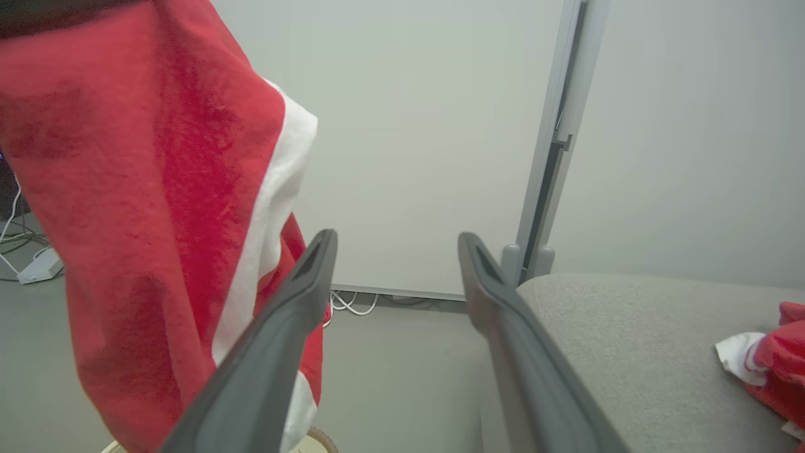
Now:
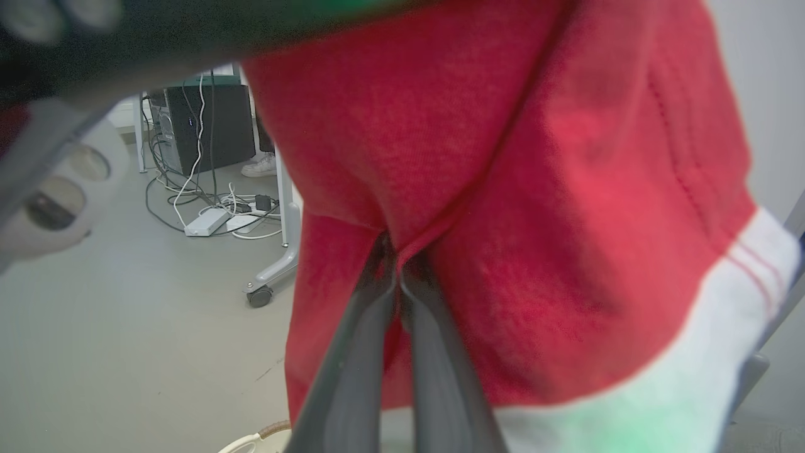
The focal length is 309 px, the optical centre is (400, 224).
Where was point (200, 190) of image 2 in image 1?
[30, 232]
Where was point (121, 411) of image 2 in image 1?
out of view
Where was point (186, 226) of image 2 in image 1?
[19, 274]
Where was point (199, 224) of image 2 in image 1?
[36, 268]
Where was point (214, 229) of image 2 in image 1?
[57, 269]
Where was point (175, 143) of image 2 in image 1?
out of view
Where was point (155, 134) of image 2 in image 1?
out of view
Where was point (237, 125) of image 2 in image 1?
hidden
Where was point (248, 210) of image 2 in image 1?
hidden
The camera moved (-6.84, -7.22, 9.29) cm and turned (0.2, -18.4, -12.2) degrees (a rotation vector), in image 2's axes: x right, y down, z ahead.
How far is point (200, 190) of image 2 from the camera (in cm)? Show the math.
In image 1: (30, 232)
Lens distortion: too large to triangulate
Depth ≈ 150.8 cm
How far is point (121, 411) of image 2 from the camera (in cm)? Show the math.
In image 1: out of view, so can't triangulate
Depth ≈ 56.3 cm
